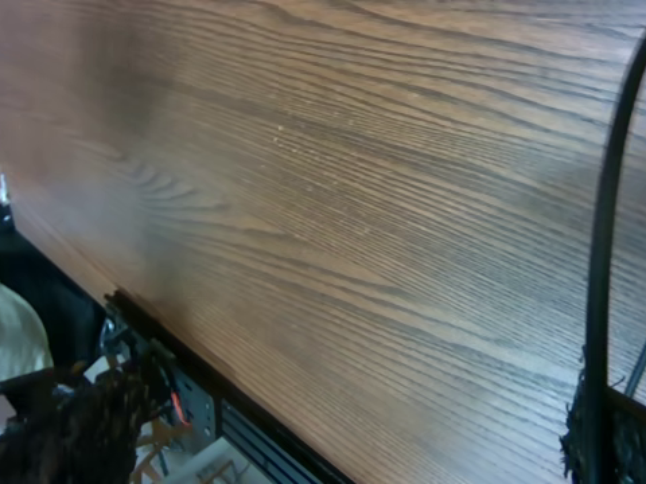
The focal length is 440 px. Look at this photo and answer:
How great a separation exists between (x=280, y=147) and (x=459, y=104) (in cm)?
14.3

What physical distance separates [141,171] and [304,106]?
0.25 m

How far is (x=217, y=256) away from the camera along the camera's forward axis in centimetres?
42.2

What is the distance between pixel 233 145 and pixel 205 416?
0.30m

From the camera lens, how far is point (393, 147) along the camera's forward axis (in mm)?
256

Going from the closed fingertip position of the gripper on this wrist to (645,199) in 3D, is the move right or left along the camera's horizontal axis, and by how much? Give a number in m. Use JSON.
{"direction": "right", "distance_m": 0.131}

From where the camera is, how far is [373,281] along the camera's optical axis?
11.68 inches

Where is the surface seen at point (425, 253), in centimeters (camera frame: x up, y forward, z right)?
(-0.7, 26.1, 6.3)

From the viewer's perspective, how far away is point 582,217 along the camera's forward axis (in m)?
0.20

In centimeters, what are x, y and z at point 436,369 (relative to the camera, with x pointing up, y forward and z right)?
(-8.4, 28.1, 7.5)

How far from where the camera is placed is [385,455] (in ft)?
1.12

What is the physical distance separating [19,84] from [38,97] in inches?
2.46

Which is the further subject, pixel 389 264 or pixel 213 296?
pixel 213 296

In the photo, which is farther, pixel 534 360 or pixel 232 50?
pixel 232 50

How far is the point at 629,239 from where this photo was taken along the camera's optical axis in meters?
0.18

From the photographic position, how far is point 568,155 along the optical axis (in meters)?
0.19

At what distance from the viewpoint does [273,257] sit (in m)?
0.36

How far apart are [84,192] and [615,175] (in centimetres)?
60.8

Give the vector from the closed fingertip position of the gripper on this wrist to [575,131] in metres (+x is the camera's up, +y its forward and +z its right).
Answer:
(0.085, 0.092, 0.106)

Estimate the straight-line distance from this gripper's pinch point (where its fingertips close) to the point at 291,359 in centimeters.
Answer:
30.5

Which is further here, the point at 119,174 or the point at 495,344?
the point at 119,174

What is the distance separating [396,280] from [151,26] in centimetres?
30.6

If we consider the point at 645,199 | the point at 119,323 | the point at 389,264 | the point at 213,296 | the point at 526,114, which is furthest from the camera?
the point at 119,323

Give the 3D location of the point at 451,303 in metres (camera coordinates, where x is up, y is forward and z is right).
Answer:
(-0.037, 0.259, 0.078)

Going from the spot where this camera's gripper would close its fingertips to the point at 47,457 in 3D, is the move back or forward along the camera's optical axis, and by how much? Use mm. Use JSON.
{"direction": "back", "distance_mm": 25}

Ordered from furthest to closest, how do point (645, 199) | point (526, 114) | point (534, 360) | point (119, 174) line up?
point (119, 174) → point (534, 360) → point (526, 114) → point (645, 199)

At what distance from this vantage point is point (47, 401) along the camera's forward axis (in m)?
0.42
